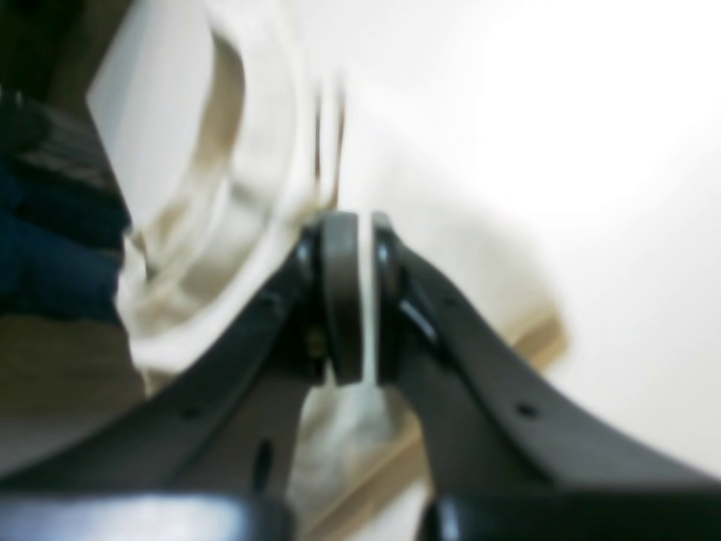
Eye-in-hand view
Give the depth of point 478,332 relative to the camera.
approximately 0.073 meters
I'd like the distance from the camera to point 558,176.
approximately 0.153 meters
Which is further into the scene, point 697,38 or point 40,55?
point 40,55
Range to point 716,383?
approximately 0.115 meters
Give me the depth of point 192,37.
approximately 0.365 meters
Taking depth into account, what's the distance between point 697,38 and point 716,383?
approximately 0.113 meters
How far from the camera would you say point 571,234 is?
approximately 0.145 meters
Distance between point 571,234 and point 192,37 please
approximately 0.369 meters
